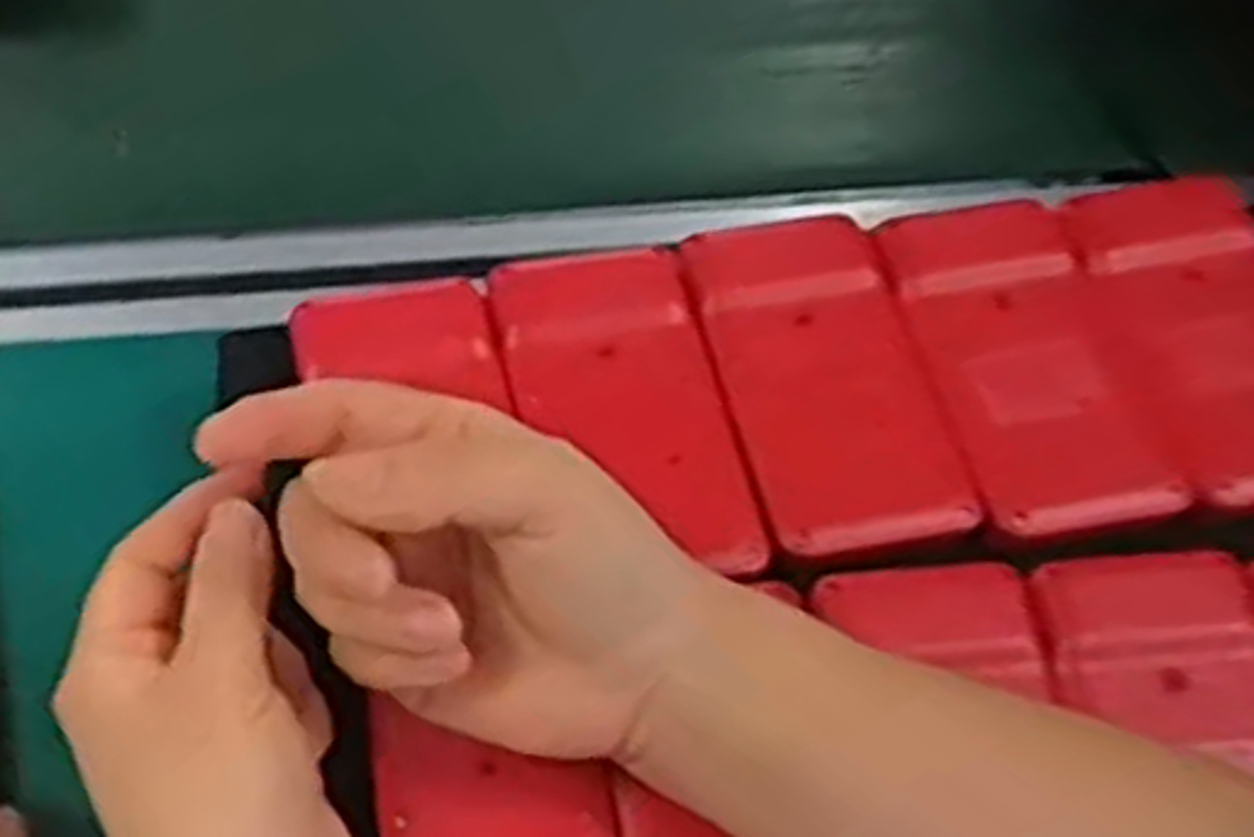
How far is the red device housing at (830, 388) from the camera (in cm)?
50.3
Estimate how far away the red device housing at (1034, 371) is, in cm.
50.7
